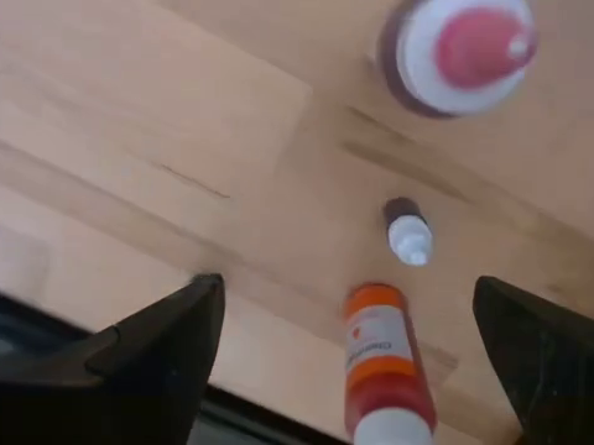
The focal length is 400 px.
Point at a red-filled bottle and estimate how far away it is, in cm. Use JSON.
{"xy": [389, 408], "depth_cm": 14.2}
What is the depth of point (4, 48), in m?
0.18
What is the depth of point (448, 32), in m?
0.14
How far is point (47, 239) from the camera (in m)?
0.22
